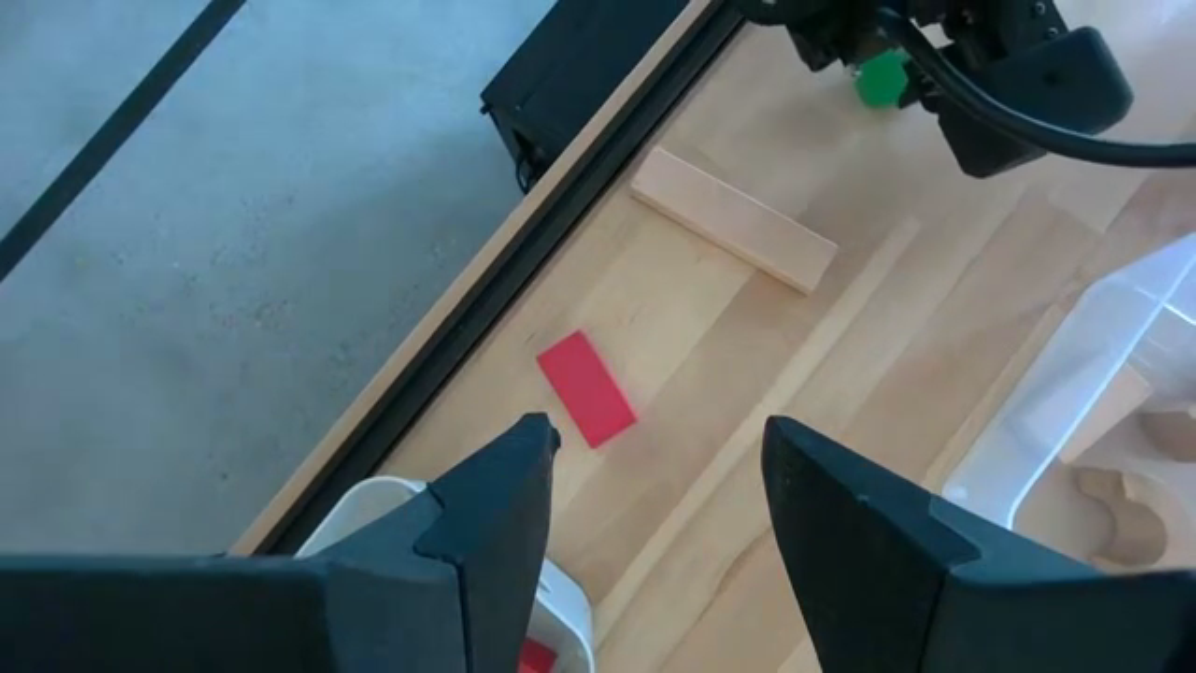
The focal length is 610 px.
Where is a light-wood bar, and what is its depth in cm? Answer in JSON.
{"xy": [735, 221], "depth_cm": 34.8}
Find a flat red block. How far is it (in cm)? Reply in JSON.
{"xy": [587, 389], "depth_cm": 33.8}
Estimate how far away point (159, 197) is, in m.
1.289
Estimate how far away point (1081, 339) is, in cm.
31.6
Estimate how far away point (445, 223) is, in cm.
121.6
